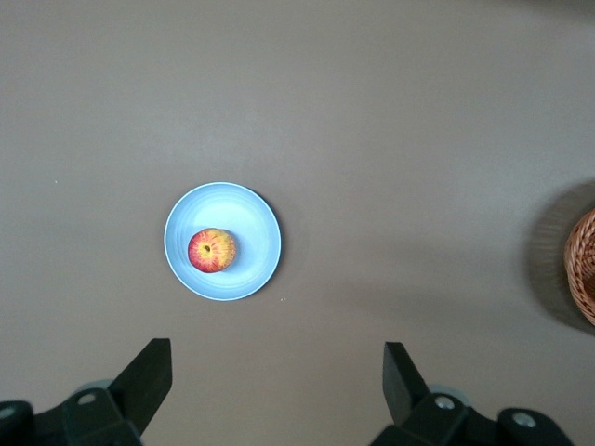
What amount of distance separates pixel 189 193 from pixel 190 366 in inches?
12.34

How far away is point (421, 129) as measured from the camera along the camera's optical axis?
57.9 centimetres

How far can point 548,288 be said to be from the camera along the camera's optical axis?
585 millimetres

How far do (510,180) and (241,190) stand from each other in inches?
17.18

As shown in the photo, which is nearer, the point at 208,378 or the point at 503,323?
the point at 503,323

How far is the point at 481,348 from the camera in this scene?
603 millimetres

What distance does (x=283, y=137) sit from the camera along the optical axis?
0.599 metres

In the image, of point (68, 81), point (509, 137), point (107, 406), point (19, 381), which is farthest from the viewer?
point (19, 381)

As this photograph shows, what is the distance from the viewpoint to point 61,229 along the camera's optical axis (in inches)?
25.45

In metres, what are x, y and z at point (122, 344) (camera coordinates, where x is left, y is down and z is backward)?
(0.327, 0.216, -0.657)

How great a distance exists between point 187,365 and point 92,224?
306 millimetres

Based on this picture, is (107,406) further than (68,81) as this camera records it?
No

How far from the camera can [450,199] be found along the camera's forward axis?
58.5 cm

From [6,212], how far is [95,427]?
0.748 m

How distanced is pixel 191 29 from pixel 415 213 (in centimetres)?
48.1

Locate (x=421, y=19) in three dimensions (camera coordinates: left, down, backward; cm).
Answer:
(-19.1, -32.8, -56.3)

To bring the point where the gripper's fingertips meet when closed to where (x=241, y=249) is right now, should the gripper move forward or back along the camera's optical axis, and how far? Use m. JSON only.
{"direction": "forward", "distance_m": 0.451}

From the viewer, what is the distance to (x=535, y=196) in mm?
574

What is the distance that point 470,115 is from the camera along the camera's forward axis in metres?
0.571

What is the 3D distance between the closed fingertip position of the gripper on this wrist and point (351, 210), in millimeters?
455

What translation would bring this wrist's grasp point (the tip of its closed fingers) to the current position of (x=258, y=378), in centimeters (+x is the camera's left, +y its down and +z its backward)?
(6.4, 20.9, -47.7)

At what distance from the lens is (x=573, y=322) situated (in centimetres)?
58.7

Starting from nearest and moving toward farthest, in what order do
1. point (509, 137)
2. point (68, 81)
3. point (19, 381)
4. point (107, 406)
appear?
point (107, 406) → point (509, 137) → point (68, 81) → point (19, 381)

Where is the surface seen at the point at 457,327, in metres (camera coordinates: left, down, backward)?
(-0.265, 0.170, -0.603)

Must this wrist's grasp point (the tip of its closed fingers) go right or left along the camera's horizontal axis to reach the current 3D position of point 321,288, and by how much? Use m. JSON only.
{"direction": "right", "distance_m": 0.046}

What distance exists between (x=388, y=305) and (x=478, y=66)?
1.346 ft
